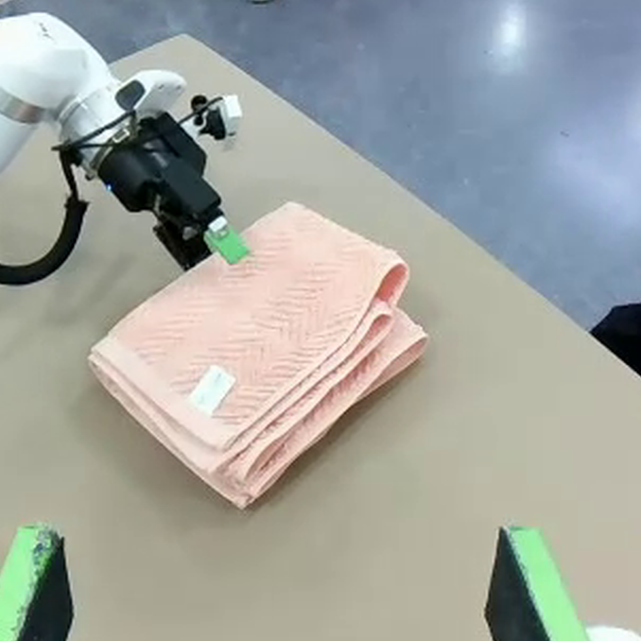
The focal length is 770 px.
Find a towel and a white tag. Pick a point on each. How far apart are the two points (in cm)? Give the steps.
Towel: pixel (243, 361), depth ≈ 63.6 cm
White tag: pixel (209, 389), depth ≈ 62.1 cm
Difference across the image ≈ 3.5 cm
Depth difference = 63.6 − 62.1 = 1.5 cm
Straight-line distance = √(difference across the image² + depth difference²) = √(3.5² + 1.5²) = 3.8 cm
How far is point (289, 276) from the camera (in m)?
0.690
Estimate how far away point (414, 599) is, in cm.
56.0
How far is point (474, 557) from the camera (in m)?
0.576
